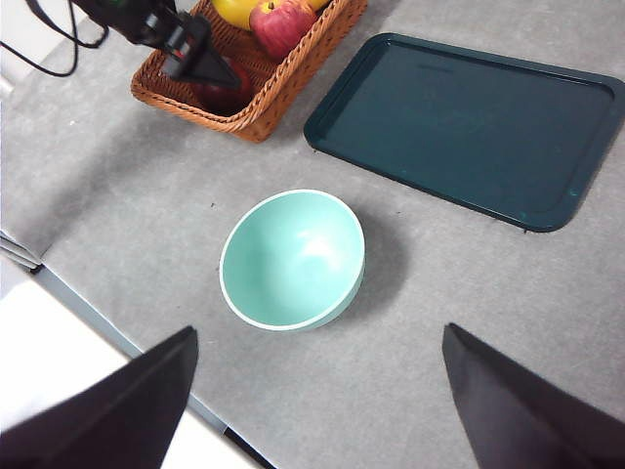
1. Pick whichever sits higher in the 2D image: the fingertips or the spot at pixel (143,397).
The fingertips
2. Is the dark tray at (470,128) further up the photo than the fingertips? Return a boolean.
True
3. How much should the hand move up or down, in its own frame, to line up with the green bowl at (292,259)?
Down by 0.093 m
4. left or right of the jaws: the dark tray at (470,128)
Right
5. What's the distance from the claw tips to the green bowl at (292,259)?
0.274 m
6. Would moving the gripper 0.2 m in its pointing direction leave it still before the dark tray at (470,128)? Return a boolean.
True
